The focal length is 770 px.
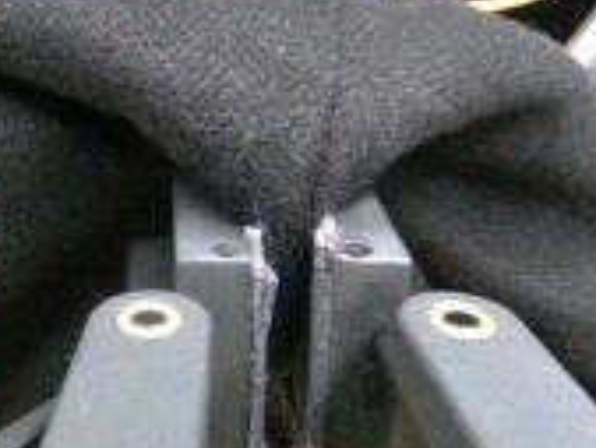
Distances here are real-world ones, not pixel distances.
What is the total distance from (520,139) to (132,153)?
4.9 centimetres

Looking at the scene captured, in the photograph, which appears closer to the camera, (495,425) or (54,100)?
(495,425)

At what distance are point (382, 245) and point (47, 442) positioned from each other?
43 mm

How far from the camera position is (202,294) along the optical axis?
81mm

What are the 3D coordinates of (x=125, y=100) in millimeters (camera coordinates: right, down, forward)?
(-19, -14, 82)

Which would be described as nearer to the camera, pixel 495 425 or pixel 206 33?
pixel 495 425

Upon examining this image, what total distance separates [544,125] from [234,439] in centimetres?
5.3

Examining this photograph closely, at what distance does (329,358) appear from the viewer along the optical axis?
8.6 centimetres

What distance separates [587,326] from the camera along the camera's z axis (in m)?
0.102

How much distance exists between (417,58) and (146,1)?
3.3 centimetres

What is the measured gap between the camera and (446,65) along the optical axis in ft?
0.304

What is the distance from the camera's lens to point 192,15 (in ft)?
0.284

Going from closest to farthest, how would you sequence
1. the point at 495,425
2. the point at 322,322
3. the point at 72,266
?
the point at 495,425 < the point at 322,322 < the point at 72,266

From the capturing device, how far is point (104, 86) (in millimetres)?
82

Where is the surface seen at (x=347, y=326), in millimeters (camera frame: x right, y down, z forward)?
(5, 11, 85)

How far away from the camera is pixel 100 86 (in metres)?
0.082

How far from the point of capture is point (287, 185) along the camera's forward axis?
8.6cm

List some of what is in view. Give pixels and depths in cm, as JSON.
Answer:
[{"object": "crown", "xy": [149, 79], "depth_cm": 8.1}]
